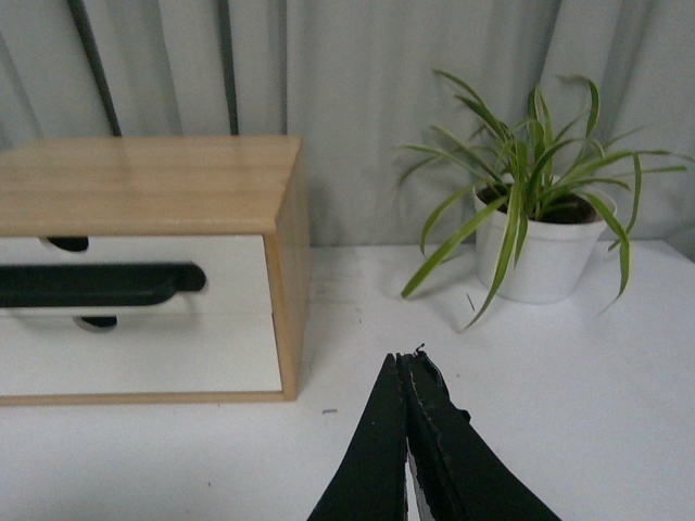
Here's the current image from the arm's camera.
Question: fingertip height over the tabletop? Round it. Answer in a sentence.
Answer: I'd estimate 29 centimeters.

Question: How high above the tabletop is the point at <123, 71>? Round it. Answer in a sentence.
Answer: Its height is 28 centimeters.

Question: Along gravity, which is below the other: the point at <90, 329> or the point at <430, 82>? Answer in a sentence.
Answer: The point at <90, 329> is lower.

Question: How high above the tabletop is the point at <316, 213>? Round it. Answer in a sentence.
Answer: Its height is 7 centimeters.

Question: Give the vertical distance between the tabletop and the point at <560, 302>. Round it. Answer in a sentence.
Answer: It's 0 centimeters up.

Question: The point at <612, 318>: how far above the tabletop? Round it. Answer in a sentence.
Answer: Its height is 0 centimeters.

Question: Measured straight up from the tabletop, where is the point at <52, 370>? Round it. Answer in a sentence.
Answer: It's 5 centimeters up.

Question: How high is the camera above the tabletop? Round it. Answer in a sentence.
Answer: It's 36 centimeters up.

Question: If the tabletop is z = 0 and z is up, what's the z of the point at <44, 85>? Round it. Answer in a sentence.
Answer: Its height is 27 centimeters.

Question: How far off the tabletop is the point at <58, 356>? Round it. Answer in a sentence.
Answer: Its height is 7 centimeters.

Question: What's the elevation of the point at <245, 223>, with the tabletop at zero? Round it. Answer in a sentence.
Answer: It's 21 centimeters up.

